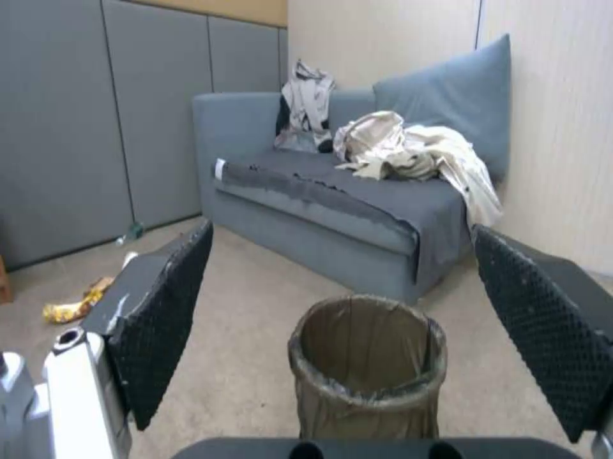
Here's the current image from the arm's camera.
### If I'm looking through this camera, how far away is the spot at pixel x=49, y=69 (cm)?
139.0 cm

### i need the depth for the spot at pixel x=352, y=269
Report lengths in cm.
119.6 cm

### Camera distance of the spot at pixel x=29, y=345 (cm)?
98.2 cm

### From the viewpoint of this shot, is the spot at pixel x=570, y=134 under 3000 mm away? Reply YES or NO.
YES

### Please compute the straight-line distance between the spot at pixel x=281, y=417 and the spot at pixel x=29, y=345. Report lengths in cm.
85.1 cm

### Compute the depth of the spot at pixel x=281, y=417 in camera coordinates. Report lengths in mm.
749 mm

